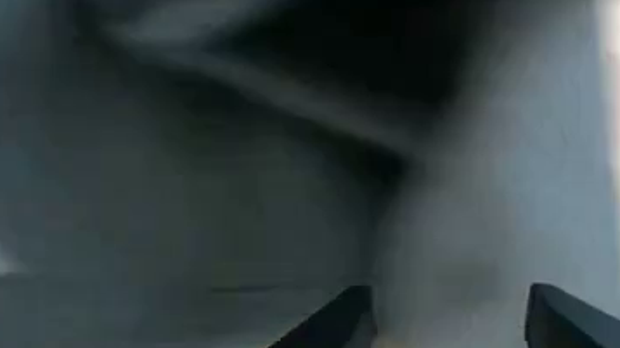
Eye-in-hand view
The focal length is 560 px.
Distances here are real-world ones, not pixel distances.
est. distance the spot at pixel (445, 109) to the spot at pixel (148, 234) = 3.1 inches.
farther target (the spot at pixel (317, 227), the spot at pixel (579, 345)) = The spot at pixel (317, 227).
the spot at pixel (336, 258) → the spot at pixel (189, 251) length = 1.2 inches.
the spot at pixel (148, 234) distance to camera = 4.5 inches.
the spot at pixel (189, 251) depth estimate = 4.6 inches.
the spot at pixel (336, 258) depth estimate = 4.9 inches.
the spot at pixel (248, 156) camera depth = 4.9 inches.
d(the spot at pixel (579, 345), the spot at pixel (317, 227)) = 2.5 inches.
